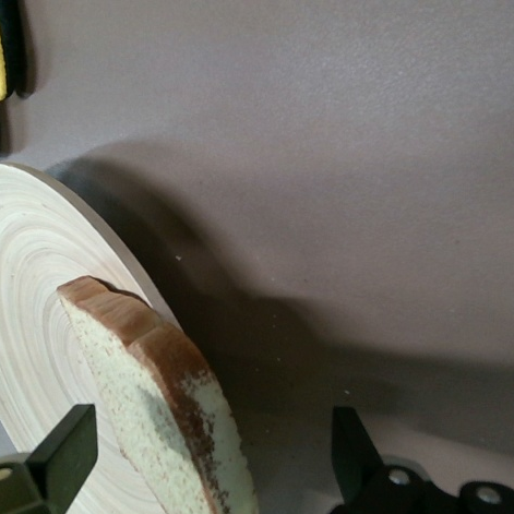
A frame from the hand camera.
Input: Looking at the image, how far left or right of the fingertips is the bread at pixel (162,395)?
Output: Left 1.6 cm.
